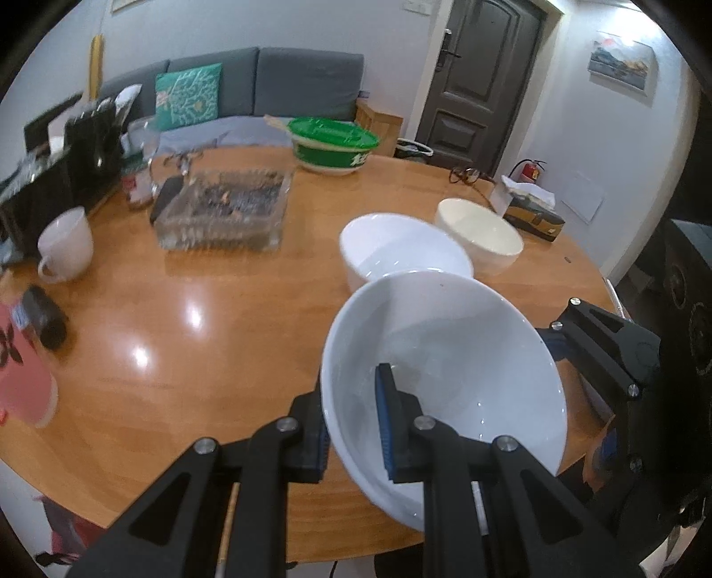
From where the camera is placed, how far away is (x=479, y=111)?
164.5 cm

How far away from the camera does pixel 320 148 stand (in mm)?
410

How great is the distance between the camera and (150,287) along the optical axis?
0.226 metres

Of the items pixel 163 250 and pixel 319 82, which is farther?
pixel 319 82

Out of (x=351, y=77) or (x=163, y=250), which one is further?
(x=351, y=77)

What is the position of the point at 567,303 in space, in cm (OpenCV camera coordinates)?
(34.7, 0.3, 34.8)

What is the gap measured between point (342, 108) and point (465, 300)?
1.647 m

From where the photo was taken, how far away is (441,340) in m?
0.149

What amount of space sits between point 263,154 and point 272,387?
51.5 centimetres

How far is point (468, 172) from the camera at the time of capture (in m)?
0.596

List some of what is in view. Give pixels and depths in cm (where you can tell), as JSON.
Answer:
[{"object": "cream bowl", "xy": [481, 236], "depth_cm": 35.0}, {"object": "glass ashtray", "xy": [223, 209]}, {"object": "wide white bowl", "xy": [450, 369], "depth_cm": 15.0}, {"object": "tissue box", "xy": [534, 214], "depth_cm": 45.4}, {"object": "round wooden table", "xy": [214, 320], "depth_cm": 21.8}, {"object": "green lidded bowl", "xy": [334, 142], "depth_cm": 39.7}]

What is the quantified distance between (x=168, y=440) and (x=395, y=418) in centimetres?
16.7

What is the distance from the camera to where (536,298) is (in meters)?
0.334

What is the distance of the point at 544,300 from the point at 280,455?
1.327ft

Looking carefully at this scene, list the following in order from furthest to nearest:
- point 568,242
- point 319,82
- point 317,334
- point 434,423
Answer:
point 319,82
point 568,242
point 317,334
point 434,423

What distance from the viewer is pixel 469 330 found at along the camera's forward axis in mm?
143

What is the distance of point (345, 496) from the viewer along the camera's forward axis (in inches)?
5.71

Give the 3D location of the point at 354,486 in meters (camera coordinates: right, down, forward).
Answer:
(0.000, 0.123, 0.151)
